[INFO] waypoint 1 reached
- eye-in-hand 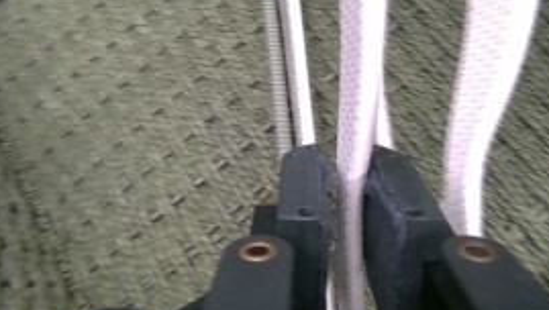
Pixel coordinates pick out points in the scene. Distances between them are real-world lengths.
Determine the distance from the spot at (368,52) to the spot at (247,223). approx. 12.8 cm
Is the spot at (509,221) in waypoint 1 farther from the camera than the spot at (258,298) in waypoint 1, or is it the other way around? the spot at (509,221) in waypoint 1
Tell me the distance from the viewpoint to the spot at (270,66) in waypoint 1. approx. 21.4 cm
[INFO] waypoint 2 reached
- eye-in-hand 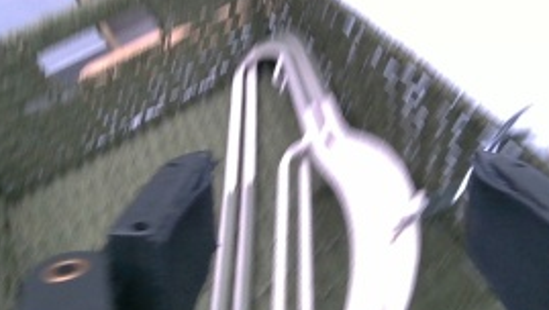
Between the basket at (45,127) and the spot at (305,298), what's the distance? approx. 22.5 cm
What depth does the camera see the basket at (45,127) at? approx. 33.2 cm
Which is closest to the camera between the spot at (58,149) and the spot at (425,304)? the spot at (425,304)
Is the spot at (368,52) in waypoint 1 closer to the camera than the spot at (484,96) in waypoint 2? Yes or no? yes
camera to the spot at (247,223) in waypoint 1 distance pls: approx. 19.4 cm
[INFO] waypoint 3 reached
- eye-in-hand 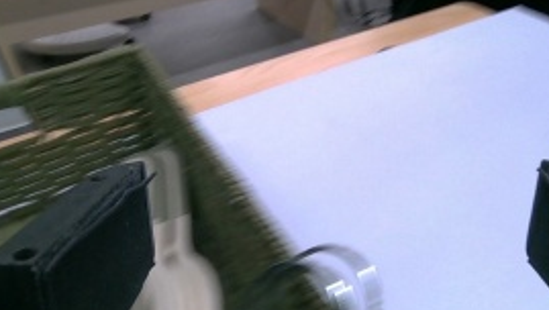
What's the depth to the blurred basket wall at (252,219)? approx. 21.8 cm
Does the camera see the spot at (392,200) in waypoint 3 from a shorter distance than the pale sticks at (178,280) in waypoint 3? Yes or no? no
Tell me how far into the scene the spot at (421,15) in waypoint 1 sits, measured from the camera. approx. 20.3 cm
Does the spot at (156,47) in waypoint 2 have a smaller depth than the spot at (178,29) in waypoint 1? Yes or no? no
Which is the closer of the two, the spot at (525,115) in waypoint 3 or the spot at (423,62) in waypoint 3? the spot at (525,115) in waypoint 3
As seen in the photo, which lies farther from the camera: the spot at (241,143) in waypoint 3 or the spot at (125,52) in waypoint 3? the spot at (241,143) in waypoint 3
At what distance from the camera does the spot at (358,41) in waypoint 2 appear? approx. 23.9 cm
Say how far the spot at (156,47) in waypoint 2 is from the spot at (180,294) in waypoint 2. approx. 28.6 cm
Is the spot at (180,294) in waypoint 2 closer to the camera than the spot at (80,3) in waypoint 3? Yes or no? yes
